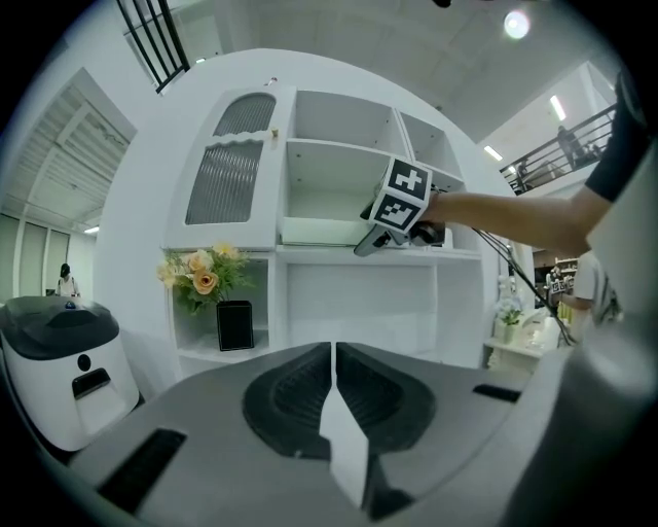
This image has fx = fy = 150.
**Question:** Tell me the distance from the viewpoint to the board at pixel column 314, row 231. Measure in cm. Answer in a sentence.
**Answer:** Along the camera's viewing axis, the board at pixel column 314, row 231 is 33.6 cm out.

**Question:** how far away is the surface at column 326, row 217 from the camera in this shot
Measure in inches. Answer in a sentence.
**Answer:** Relative to the camera, the surface at column 326, row 217 sits at a depth of 23.8 in.

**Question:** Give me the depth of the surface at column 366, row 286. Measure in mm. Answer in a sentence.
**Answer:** The distance between the lens and the surface at column 366, row 286 is 614 mm.

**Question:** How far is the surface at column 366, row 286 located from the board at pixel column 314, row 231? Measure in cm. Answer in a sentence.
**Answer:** The vector from the surface at column 366, row 286 to the board at pixel column 314, row 231 has a length of 37.2 cm.

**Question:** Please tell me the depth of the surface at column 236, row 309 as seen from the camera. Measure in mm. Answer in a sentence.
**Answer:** The estimated depth of the surface at column 236, row 309 from the camera is 342 mm.

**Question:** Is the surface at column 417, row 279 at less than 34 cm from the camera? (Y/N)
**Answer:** N

